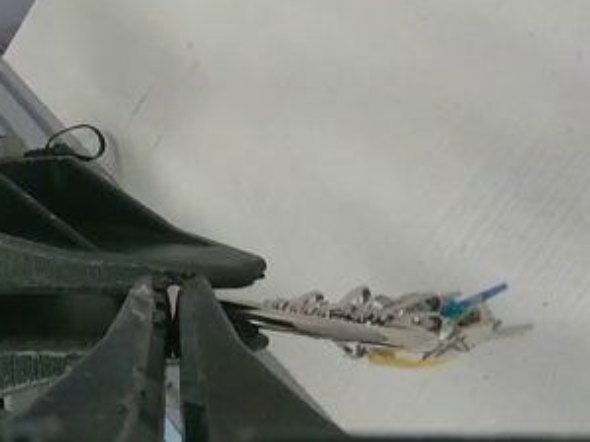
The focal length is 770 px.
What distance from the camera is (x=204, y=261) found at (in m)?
0.158

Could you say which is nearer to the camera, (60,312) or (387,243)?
(60,312)

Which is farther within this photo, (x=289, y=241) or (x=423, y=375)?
(x=289, y=241)

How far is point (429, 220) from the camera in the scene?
46.1cm

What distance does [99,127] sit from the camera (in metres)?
0.631

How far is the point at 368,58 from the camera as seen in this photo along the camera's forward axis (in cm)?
50.4

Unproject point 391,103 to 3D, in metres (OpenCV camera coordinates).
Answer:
(0.059, -0.073, 0.489)

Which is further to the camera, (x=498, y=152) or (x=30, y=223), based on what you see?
(x=498, y=152)

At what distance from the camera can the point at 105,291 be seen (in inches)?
6.11

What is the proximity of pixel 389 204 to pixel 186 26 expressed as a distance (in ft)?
0.777

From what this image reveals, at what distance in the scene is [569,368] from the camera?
0.406 m

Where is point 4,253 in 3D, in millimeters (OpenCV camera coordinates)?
(-60, 7, 153)

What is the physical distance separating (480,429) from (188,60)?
1.115 feet

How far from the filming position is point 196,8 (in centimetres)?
59.8

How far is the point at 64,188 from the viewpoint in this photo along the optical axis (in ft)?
0.651

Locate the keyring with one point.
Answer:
(368, 318)

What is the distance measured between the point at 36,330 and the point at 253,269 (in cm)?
4.9

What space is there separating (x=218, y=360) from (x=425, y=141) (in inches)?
15.24
